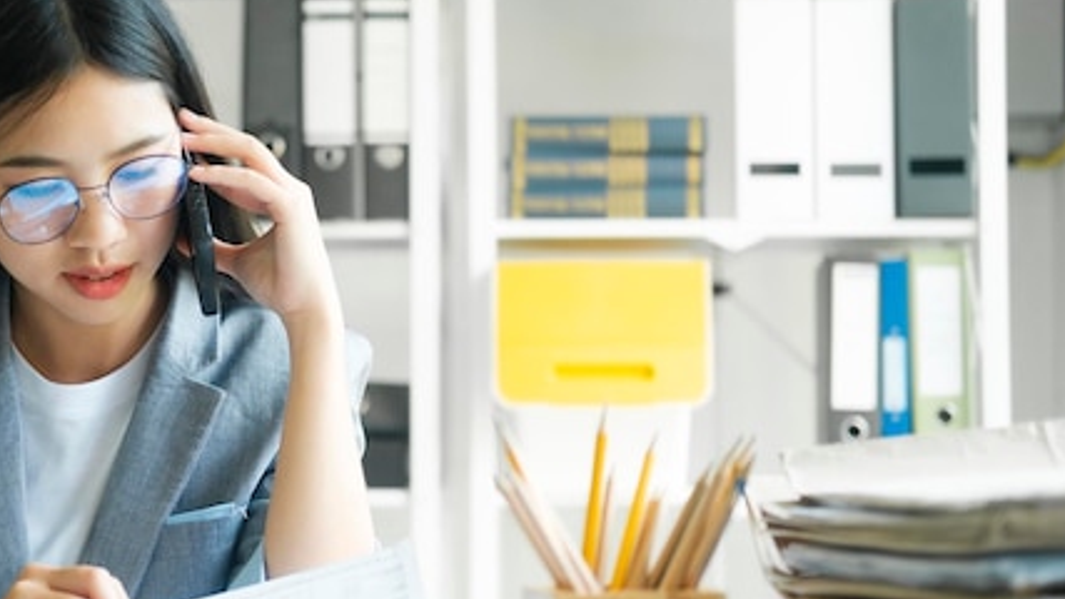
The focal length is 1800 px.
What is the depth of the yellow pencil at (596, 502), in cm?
86.0
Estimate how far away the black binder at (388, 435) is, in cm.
247.5
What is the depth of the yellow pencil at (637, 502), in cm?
84.2
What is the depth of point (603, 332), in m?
2.383
